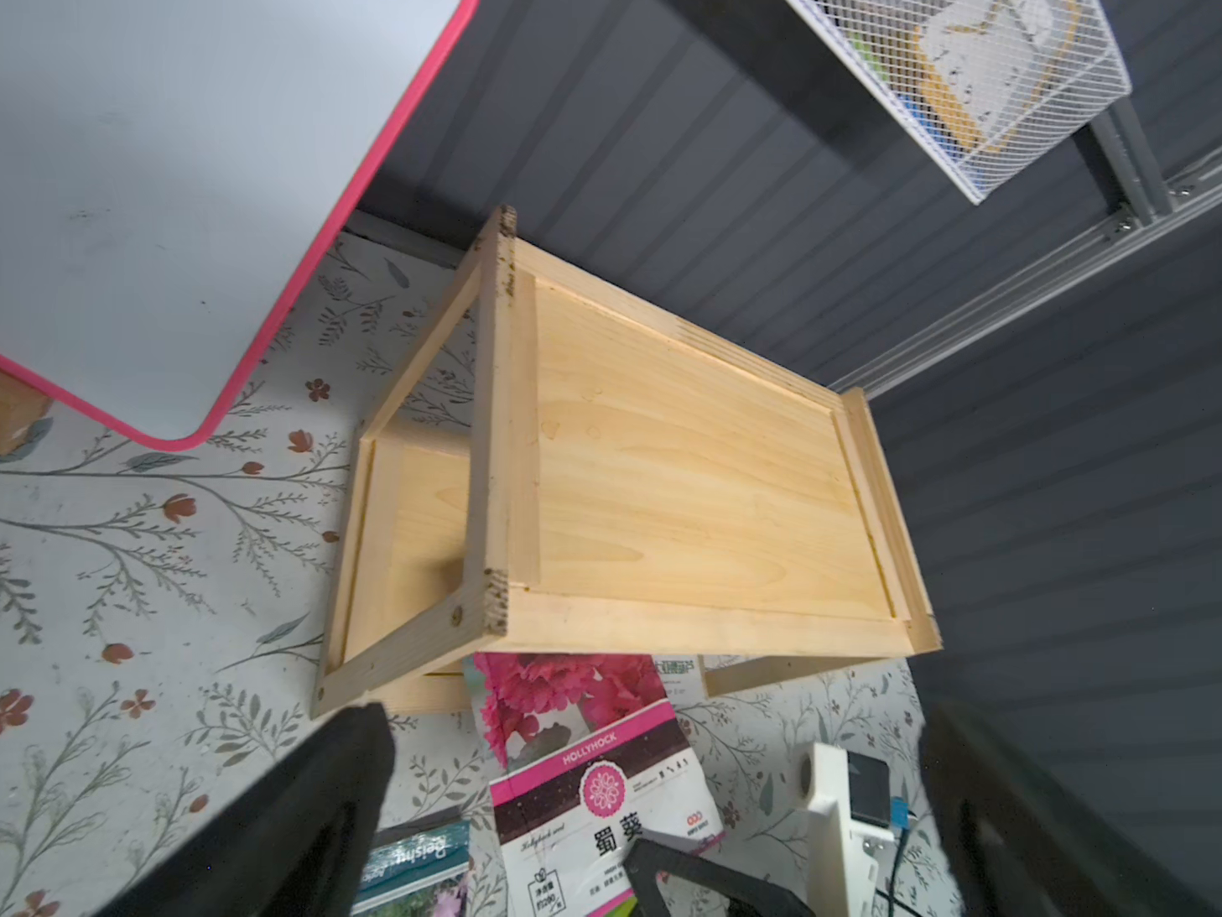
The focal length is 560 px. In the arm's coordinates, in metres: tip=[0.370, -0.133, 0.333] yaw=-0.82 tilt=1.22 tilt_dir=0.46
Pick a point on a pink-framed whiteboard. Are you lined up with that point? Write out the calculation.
Pink-framed whiteboard: pixel (137, 90)
Going straight down, the gripper lands at: (275, 823)
Gap right in the image ≈ -0.165 m
Gap up in the image ≈ 0.222 m
Image right, in the arm's axes = (cos(yaw), sin(yaw)) = (cos(-0.82), sin(-0.82)) = (0.682, -0.731)
Image up, in the arm's axes = (-sin(yaw), cos(yaw)) = (0.731, 0.682)
Move = gap right * image right + gap up * image up = -0.165 * (0.682, -0.731) + 0.222 * (0.731, 0.682) = (0.050, 0.272) m
Target = tip + move = (0.370, -0.133) + (0.050, 0.272) = (0.420, 0.139) m
Distance to move = sqrt(0.050^2 + 0.272^2) = 0.277 m
Lined up (within 0.02 m)? 0.277 >= 0.02, so no
